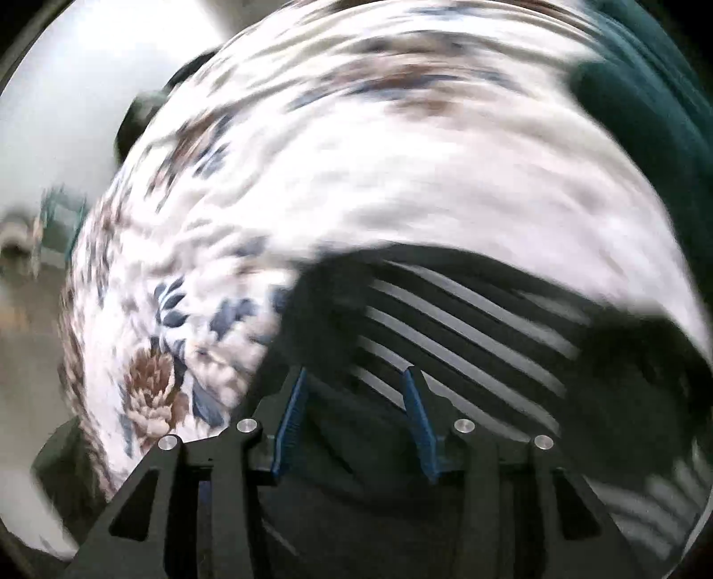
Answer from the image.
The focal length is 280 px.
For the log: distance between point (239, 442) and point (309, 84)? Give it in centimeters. 26.3 centimeters
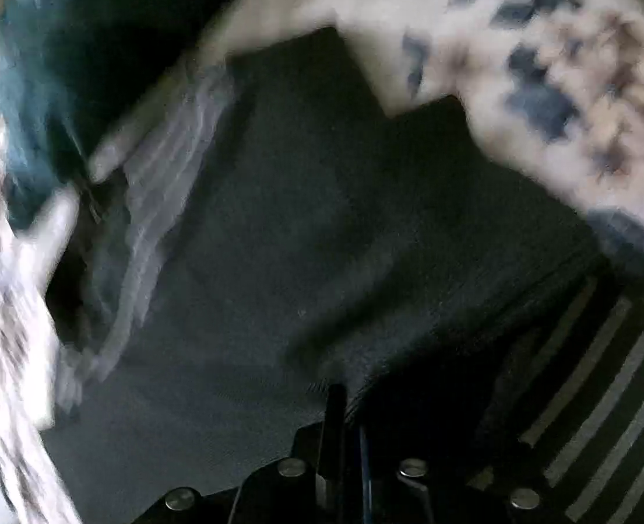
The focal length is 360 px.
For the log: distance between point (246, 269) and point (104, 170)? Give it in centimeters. 16.1 centimeters
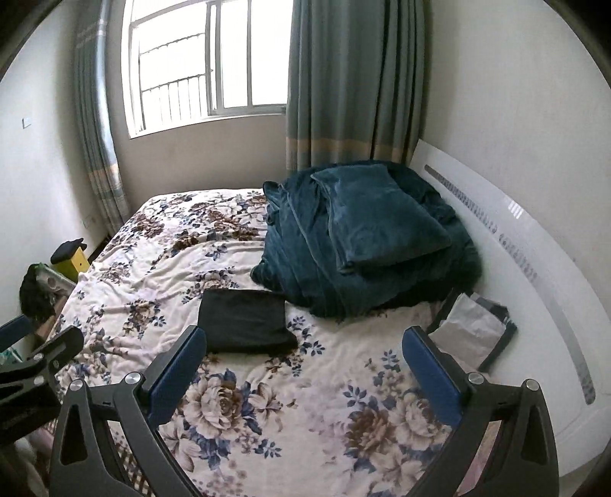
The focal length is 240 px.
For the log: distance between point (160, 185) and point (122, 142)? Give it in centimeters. 59.1 centimeters
